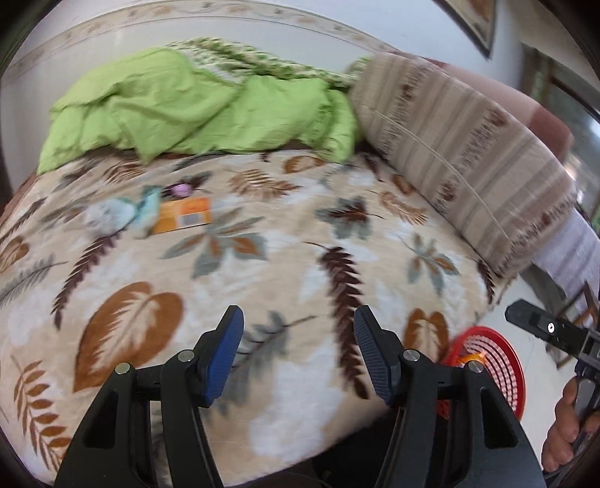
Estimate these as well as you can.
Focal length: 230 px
From where the camera sits, does the big striped bolster at pixel (450, 150) lie nearer than the crumpled pale blue wrapper at pixel (113, 216)?

No.

For the small purple scrap at pixel (180, 190) and the orange packet at pixel (184, 220), whose distance to the camera is larger?

The small purple scrap.

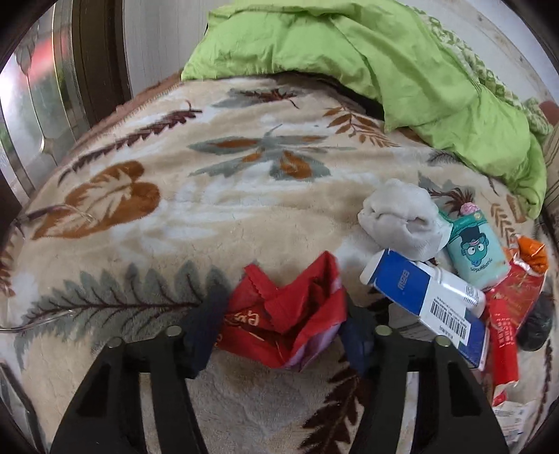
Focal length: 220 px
From where the camera sits, does the crumpled red wrapper at pixel (290, 314) lie nearer than the leaf-print blanket at pixel (210, 210)?

Yes.

For the spot at (374, 314) and the spot at (341, 381), whose distance to the camera is larger?

The spot at (374, 314).

